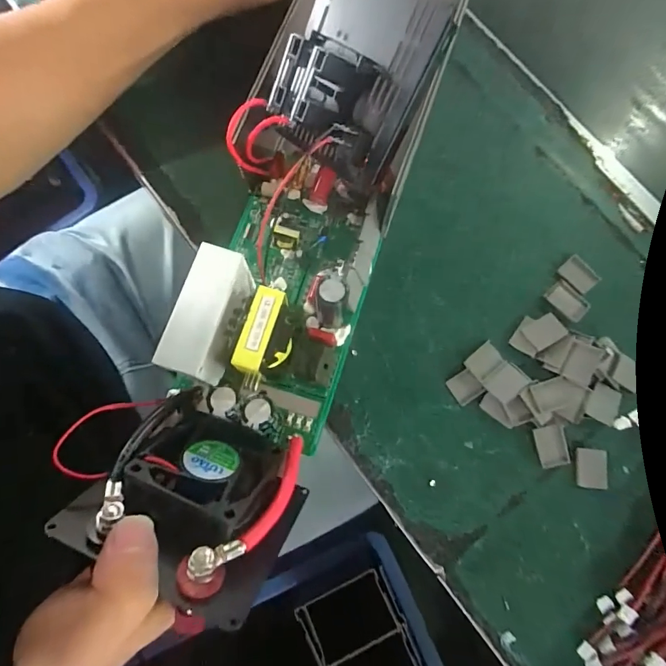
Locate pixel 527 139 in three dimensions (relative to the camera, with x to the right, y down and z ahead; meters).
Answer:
(0.144, -0.143, 0.314)

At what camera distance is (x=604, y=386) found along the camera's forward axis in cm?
27.3

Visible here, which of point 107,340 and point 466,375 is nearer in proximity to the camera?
point 466,375

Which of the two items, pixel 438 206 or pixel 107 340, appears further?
pixel 107 340

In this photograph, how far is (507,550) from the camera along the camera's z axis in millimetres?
259

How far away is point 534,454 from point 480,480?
38 mm

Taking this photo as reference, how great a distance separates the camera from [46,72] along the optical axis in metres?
0.255

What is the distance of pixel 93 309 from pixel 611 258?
0.468m

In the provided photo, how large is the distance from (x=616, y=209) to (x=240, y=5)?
0.292 meters

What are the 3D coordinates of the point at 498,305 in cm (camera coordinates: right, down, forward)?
(11.2, -1.9, 28.8)

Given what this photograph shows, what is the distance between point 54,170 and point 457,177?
33.75 inches

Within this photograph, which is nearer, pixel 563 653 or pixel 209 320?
pixel 209 320

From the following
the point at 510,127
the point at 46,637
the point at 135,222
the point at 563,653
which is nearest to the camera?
the point at 46,637

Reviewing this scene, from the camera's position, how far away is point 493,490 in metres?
0.265

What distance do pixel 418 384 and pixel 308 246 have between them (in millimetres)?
117

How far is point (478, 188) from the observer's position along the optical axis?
30.1 centimetres

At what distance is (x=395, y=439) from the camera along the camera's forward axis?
0.271 m

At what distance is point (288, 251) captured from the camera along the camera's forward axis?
0.921ft

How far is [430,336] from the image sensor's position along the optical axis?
0.936 feet

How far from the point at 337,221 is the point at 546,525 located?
0.234 meters

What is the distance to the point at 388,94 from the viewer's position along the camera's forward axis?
9.36 inches

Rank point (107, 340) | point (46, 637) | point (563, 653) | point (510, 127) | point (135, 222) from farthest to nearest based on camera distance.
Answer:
point (135, 222)
point (107, 340)
point (510, 127)
point (563, 653)
point (46, 637)

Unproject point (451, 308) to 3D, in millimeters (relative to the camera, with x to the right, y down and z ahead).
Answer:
(81, -17, 288)
